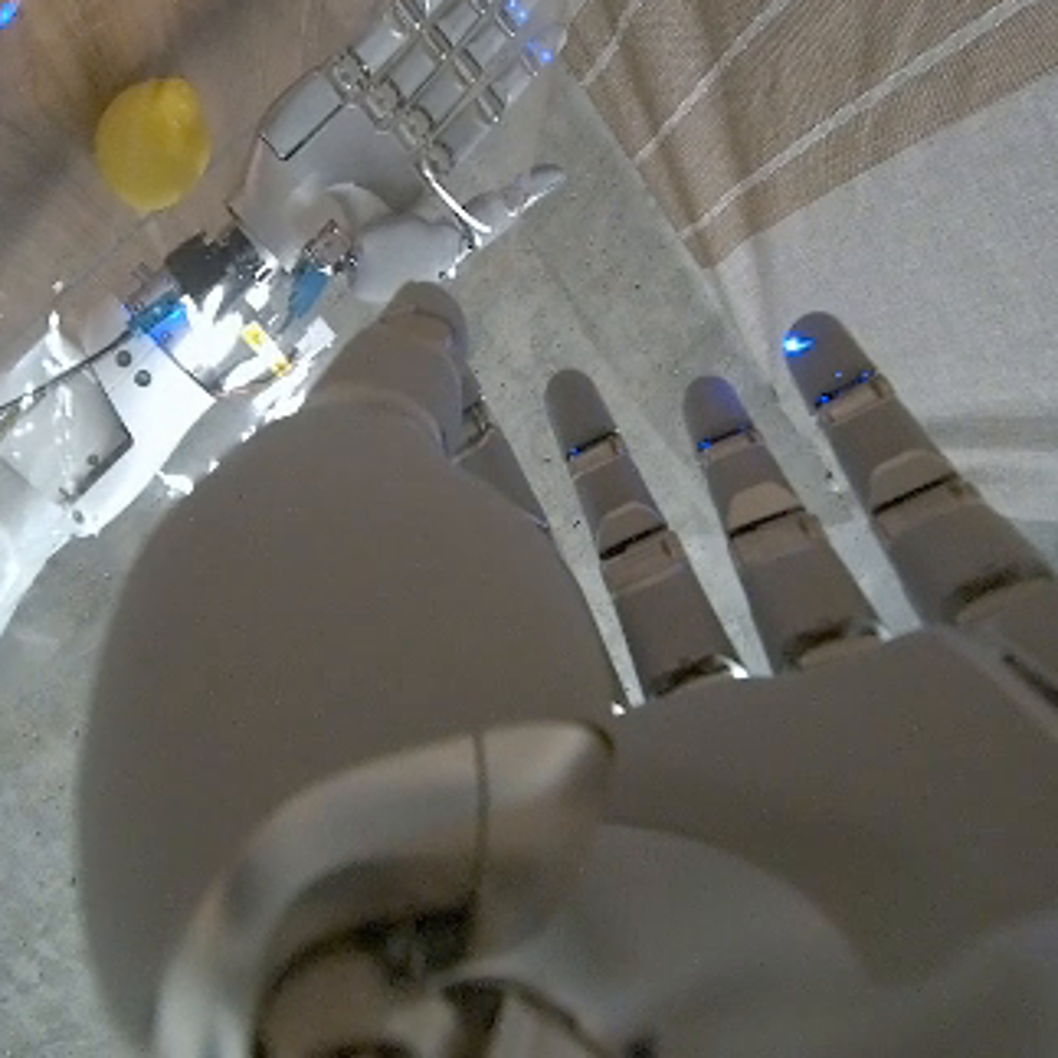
How far should the jaws open to grab the yellow sponge near <149, 129>? (Unit: inches)
2.4 inches
what depth is the yellow sponge near <149, 129> at
(Unit: inches)
15.6 inches
